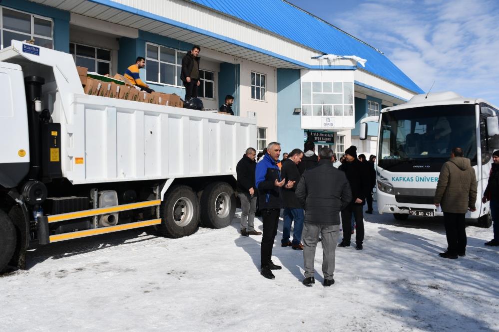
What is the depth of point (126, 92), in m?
7.387
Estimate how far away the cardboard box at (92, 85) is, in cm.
685.5
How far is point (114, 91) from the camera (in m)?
7.238
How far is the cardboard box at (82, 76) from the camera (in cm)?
679.3
